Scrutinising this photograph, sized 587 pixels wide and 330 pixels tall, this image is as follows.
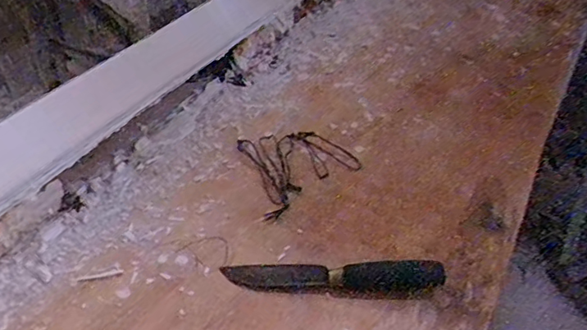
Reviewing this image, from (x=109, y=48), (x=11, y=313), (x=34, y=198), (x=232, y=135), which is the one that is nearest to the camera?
(x=11, y=313)

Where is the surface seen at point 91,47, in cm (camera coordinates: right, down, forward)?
(-76.7, -44.6, 204.5)

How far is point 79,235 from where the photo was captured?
57.5cm

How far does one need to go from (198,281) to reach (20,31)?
1.820m

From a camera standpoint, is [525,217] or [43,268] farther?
[525,217]

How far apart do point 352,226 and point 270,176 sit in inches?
4.83

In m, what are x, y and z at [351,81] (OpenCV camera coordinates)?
(0.091, -0.130, 0.845)

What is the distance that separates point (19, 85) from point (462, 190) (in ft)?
6.591

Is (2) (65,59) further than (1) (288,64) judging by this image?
Yes

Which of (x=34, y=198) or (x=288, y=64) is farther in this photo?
(x=288, y=64)

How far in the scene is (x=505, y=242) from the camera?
22.91 inches

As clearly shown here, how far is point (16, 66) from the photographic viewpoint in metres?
2.072

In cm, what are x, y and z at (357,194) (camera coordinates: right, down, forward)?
(7.5, 3.5, 64.0)

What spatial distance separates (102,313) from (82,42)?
69.37 inches

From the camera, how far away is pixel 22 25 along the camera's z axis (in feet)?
6.475

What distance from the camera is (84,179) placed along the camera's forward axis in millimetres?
638

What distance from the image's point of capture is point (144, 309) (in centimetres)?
50.1

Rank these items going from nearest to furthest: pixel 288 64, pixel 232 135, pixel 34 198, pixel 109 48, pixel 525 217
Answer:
1. pixel 34 198
2. pixel 525 217
3. pixel 232 135
4. pixel 288 64
5. pixel 109 48

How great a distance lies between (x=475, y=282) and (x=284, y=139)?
30.0 centimetres

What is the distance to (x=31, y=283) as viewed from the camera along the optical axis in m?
0.522

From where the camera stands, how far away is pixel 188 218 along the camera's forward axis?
0.599m

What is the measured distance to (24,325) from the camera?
486mm

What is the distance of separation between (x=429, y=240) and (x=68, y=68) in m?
1.931
